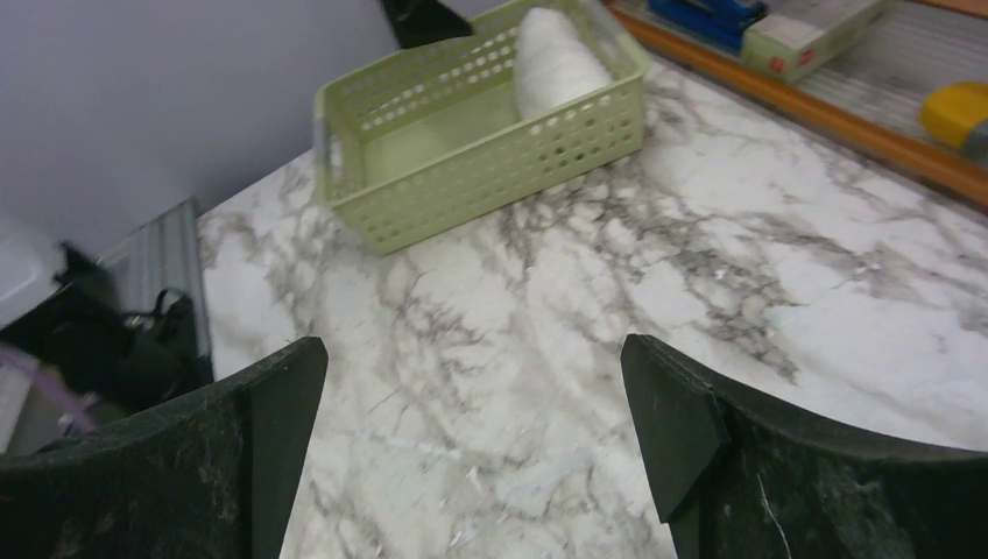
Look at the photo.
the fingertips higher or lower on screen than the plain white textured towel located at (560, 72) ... lower
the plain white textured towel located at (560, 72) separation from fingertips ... 367 mm
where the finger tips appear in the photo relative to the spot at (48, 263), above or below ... below
